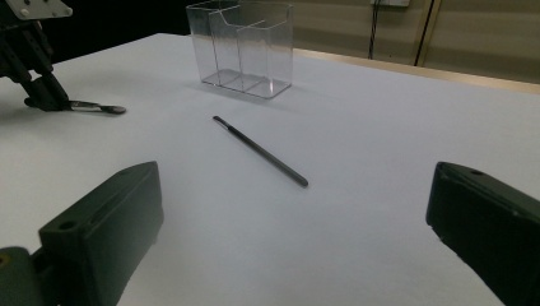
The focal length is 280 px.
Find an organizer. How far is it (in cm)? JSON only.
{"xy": [241, 28], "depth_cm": 31.2}
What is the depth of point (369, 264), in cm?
16.5
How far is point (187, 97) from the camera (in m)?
0.365
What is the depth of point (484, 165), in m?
0.231
